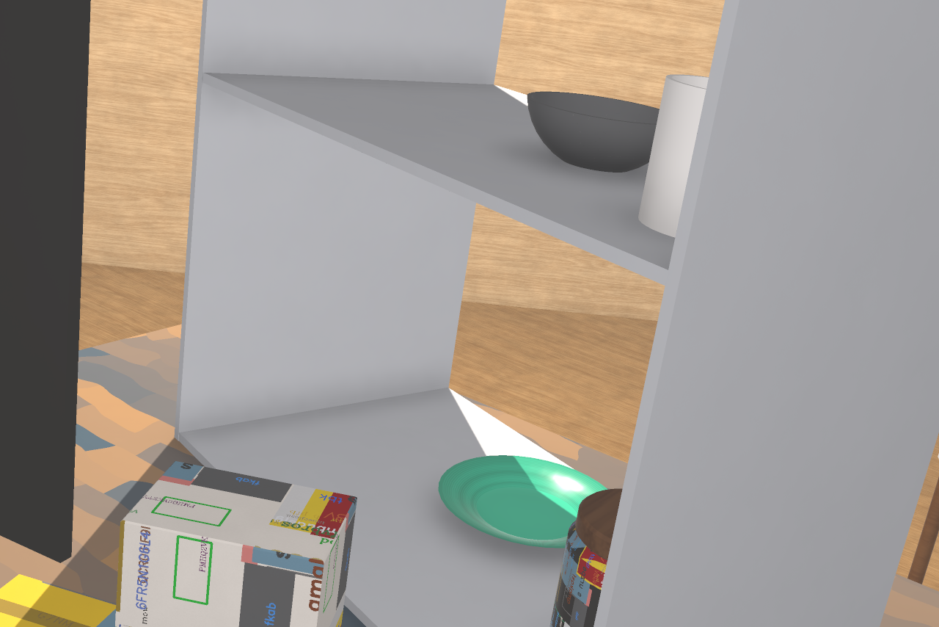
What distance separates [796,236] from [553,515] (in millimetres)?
430

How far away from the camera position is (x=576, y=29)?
3.720m

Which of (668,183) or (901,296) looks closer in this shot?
(668,183)

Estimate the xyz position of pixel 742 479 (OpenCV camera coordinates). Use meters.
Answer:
(0.150, 0.091, 0.623)

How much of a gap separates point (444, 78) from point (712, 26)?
116.06 inches

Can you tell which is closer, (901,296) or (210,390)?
(901,296)

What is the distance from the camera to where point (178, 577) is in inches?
21.28

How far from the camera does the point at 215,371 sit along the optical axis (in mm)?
993

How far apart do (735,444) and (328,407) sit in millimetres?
554

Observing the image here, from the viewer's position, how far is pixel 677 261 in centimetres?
52.8

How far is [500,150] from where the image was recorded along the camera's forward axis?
759mm

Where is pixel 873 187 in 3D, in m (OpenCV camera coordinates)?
(0.215, -0.067, 0.603)

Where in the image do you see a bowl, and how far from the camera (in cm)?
[592,132], 70.9 cm

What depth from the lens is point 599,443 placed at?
9.917 ft

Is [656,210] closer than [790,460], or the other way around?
[656,210]

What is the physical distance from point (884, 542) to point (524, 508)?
0.972 feet

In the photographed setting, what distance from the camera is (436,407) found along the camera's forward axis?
3.681 feet

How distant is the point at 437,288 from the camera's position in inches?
44.08
